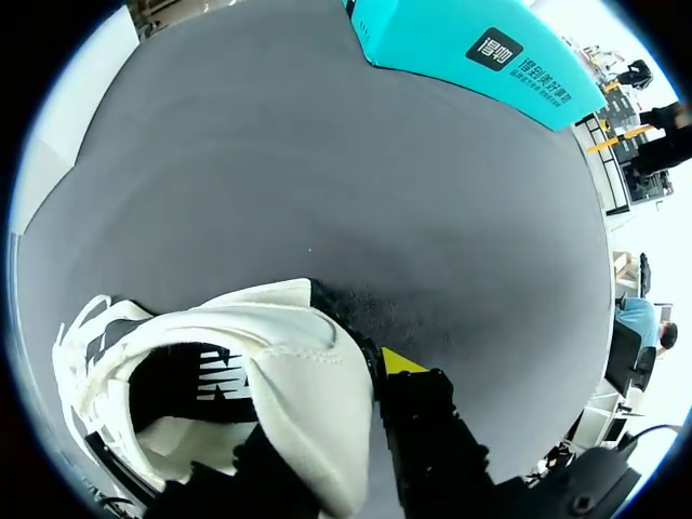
1. Distance of point (313,181) from the lens?
14.9 centimetres
2. How far back from point (354,281) is point (513,247) along the optical axis?
4.2 centimetres
3. Is point (489,237) out past 45 centimetres from the camera?
nope
4. How far off is point (477,154) from whoever took this picture?
19.1 centimetres
5. Report the depth value at point (428,264).
16.6 centimetres
6. Estimate, in the real 3D scene, the distance from point (390,295) to point (354,281).
2.8 centimetres
7. What is the distance between the camera and point (390,295)?
15.7 centimetres
